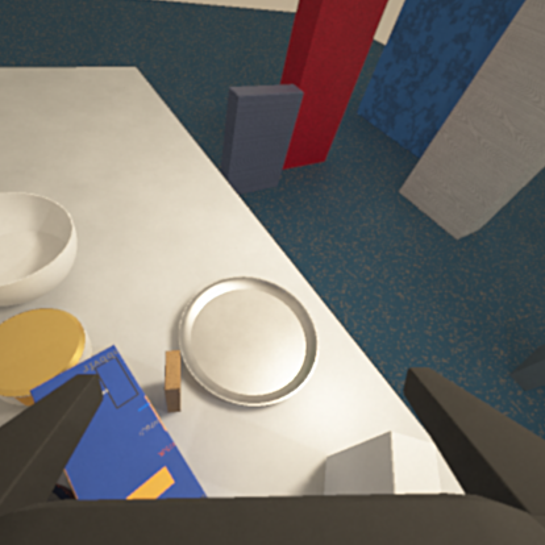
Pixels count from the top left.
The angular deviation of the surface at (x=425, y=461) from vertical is 90°.
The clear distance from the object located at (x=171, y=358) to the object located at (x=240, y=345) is 0.9 cm.
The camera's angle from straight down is 41°.
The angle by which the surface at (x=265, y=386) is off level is 1°.
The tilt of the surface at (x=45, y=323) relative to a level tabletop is 0°.
